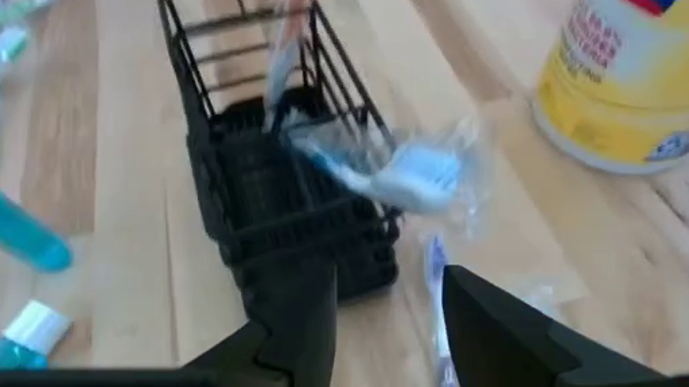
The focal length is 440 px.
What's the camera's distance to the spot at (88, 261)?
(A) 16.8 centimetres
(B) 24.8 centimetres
(B)
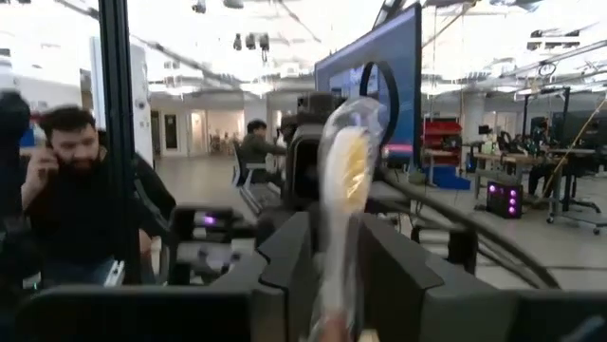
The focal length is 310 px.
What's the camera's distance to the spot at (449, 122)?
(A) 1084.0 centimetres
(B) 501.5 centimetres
(B)
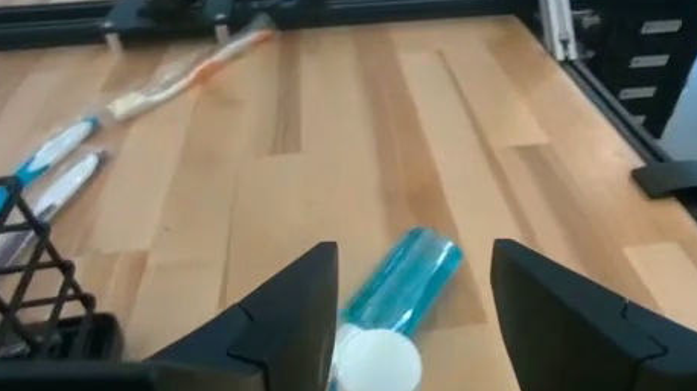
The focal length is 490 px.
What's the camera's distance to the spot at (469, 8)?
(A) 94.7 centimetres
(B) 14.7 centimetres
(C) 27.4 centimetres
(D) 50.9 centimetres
(D)
